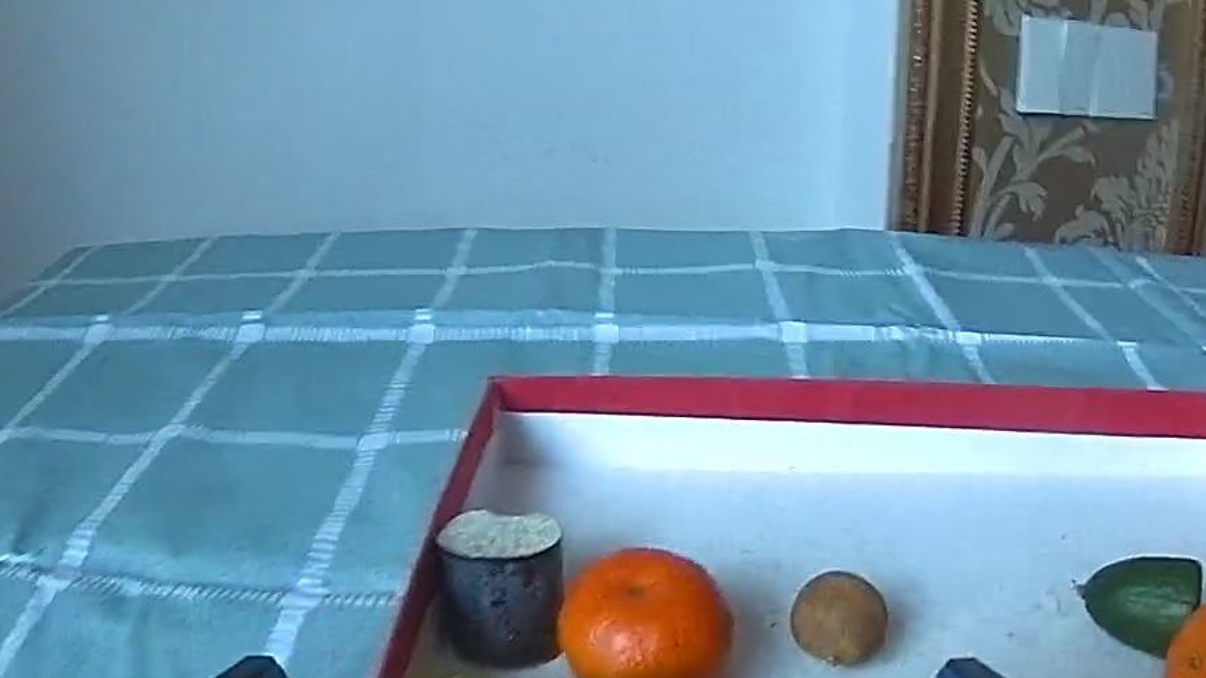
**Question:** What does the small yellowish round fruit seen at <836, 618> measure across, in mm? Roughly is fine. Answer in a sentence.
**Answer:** That'd be about 28 mm.

